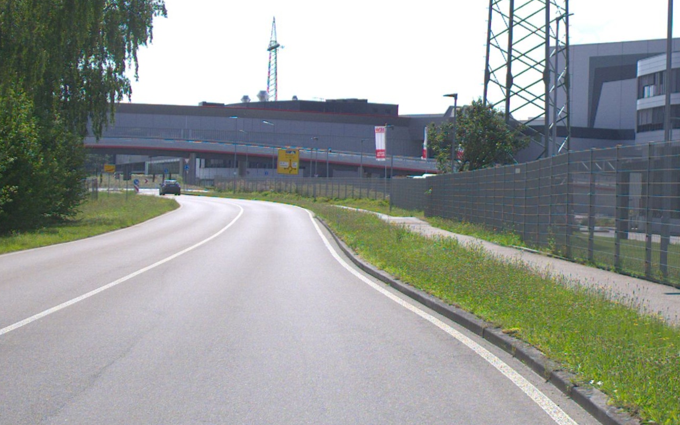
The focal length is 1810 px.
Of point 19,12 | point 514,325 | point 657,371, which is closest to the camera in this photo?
point 657,371

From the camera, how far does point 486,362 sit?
15.5 m

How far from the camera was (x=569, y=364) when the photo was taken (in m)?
14.2

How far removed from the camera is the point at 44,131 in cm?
5133

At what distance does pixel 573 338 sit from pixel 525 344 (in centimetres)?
46

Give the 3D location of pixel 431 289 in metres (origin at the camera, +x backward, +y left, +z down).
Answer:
(-24.19, -1.21, 1.02)

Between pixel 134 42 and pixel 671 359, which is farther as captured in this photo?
pixel 134 42

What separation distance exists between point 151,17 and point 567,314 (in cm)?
5253

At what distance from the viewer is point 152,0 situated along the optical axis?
69164 millimetres

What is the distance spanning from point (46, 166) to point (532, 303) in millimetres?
34188

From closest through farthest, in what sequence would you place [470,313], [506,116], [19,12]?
[470,313], [19,12], [506,116]

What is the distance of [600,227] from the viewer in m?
33.7

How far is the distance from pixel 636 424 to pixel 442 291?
12632 mm

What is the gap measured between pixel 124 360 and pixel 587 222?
2064 centimetres

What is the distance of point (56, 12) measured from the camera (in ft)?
159

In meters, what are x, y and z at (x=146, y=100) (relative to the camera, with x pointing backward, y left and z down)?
(-73.64, 7.84, -4.50)

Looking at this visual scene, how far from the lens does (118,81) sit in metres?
71.2

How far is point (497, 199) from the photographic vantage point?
54399 mm

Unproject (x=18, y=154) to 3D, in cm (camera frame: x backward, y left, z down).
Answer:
(-4697, 829, -149)

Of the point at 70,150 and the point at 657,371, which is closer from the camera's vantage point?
the point at 657,371

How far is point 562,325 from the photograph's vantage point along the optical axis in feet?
55.7

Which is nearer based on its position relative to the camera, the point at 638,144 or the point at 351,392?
the point at 351,392

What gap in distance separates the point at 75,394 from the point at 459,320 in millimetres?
7495
